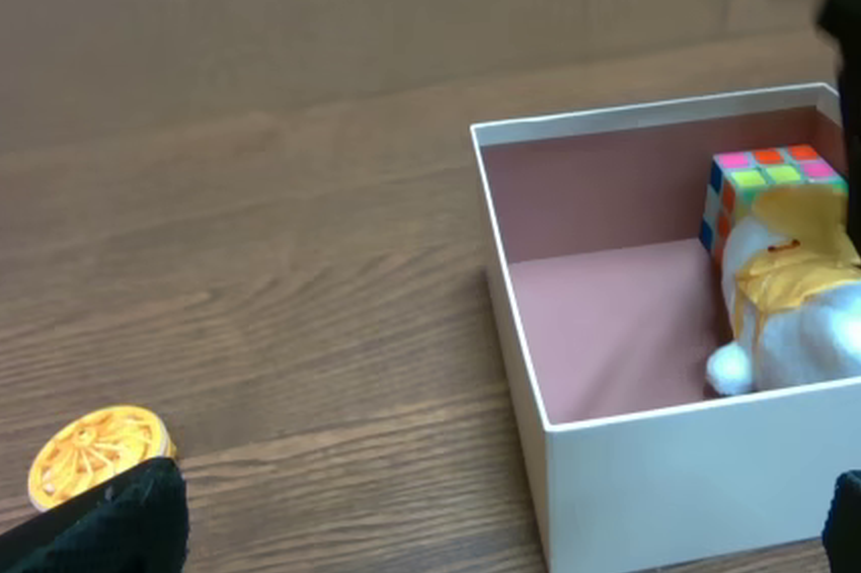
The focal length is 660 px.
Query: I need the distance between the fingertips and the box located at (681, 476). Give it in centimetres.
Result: 11.7
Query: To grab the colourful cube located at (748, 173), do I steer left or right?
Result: right
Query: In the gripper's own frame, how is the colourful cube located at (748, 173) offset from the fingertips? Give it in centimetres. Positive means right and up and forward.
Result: 12.3, -3.6, 25.3
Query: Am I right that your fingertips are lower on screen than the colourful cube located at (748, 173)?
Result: yes
